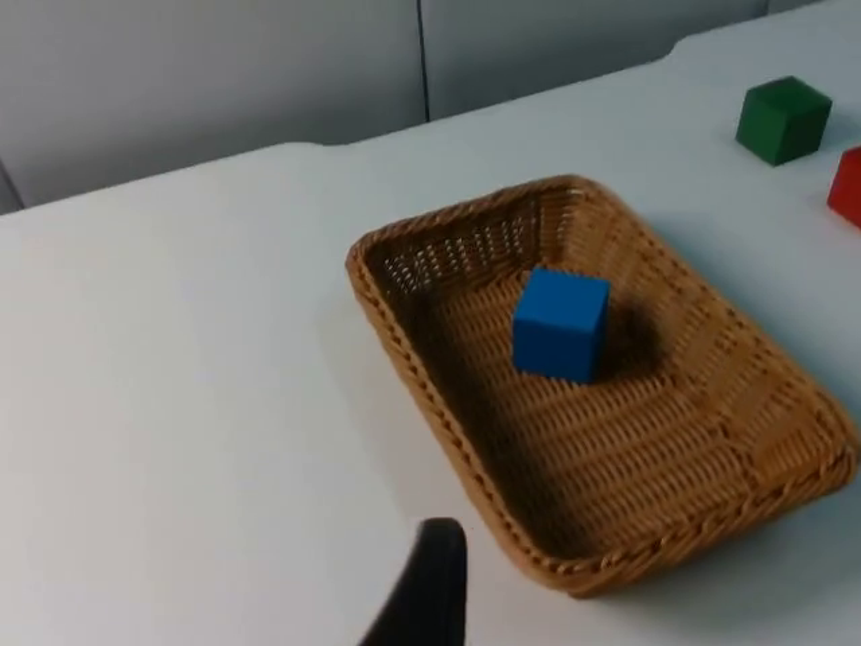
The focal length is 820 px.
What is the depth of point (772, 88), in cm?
70.8
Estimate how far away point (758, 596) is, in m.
0.439
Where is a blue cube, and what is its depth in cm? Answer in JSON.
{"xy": [561, 325], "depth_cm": 50.4}
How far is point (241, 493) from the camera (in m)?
0.511
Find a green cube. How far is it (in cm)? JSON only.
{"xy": [783, 120], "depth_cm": 68.2}
